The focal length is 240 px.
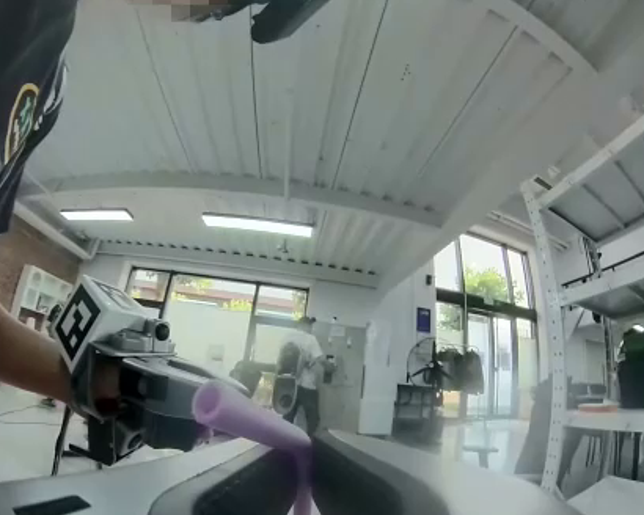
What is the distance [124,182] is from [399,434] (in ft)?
15.498

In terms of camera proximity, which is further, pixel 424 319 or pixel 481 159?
pixel 424 319

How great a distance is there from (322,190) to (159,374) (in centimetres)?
234.5

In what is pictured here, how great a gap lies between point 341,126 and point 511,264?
5.475 metres

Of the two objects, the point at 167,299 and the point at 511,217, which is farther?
the point at 511,217

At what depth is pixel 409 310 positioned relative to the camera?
12.308 feet

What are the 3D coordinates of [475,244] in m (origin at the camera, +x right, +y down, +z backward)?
(3.340, -0.407, -4.788)

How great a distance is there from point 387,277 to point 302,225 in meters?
1.829

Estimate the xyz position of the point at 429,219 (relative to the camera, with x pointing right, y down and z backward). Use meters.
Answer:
(1.122, -0.432, -2.424)

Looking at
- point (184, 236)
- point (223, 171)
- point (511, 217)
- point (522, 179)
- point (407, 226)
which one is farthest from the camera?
point (511, 217)

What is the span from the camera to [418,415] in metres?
2.989

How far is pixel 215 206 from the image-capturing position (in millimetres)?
2813

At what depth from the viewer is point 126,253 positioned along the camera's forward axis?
3629 millimetres

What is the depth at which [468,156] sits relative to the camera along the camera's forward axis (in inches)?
71.17

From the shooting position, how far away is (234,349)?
344.1cm

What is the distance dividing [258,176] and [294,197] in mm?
424

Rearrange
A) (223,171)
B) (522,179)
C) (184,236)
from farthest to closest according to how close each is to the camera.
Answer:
(184,236) → (223,171) → (522,179)

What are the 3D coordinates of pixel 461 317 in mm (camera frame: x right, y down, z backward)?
(2610, 1034, -3970)

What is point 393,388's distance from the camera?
122.43 inches

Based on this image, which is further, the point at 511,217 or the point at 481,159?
the point at 511,217

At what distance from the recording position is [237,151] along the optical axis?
204.2 centimetres

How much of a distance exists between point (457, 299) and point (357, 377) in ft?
8.170

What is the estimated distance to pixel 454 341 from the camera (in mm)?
3754
